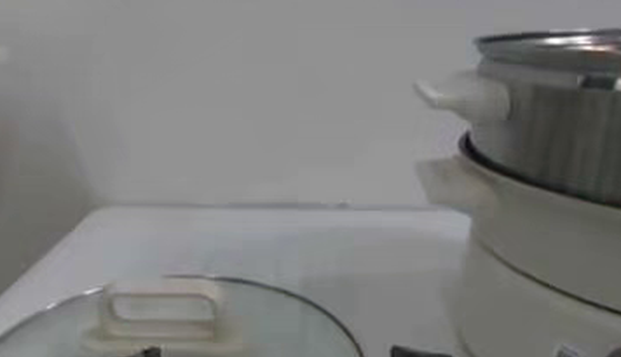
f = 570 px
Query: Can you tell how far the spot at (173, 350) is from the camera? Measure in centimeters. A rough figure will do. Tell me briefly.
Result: From the viewpoint of this photo, the spot at (173, 350) is 41 centimetres away.
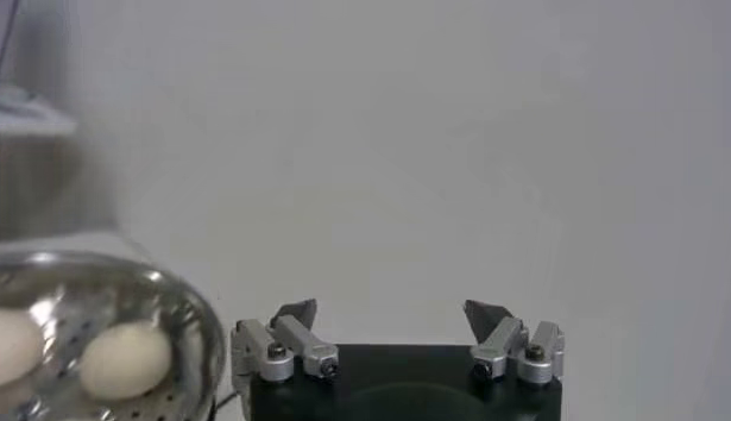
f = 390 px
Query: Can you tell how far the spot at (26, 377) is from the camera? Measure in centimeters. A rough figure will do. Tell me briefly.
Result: From the viewpoint of this photo, the spot at (26, 377) is 36 centimetres away.
